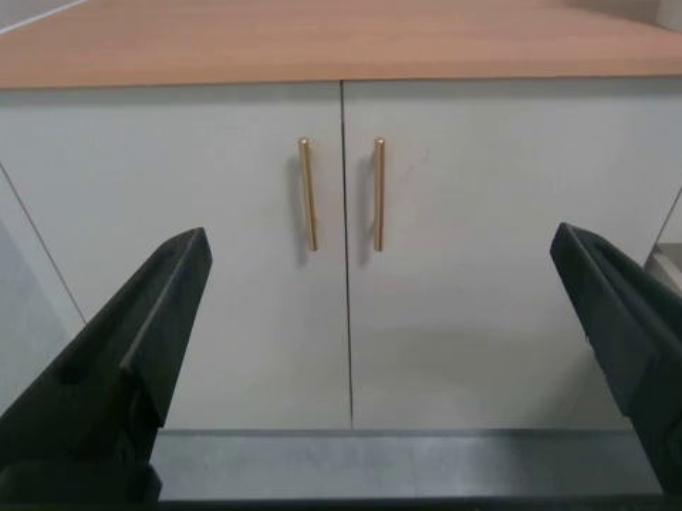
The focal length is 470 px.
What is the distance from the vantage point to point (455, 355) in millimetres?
726

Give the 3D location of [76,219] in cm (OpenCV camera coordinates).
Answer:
(-32.6, -4.5, 57.5)

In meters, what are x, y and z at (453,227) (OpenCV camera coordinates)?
(0.141, -0.034, 0.570)

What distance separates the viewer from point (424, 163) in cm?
51.6

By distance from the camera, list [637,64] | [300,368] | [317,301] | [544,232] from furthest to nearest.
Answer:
[300,368]
[317,301]
[544,232]
[637,64]

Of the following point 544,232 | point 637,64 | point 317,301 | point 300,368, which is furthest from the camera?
point 300,368

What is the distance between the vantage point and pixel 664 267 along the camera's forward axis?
589mm

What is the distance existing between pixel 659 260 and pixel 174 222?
631 millimetres

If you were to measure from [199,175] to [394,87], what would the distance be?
238 millimetres

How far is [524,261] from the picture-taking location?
60.1cm

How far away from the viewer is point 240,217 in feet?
1.861

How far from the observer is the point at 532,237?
1.891ft

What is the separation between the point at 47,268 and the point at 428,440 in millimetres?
745

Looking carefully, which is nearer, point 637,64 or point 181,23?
point 637,64

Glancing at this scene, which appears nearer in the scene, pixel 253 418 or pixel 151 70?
pixel 151 70

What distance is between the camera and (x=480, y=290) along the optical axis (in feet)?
2.087

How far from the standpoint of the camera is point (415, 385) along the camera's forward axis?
2.554ft

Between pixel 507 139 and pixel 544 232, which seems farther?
pixel 544 232

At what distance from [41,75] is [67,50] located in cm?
7.0

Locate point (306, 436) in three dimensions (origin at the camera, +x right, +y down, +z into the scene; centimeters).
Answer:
(-7.0, 37.5, 94.8)

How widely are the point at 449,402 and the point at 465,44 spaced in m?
0.586

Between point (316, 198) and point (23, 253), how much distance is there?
0.400m

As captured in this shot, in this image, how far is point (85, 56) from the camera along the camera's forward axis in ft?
1.621
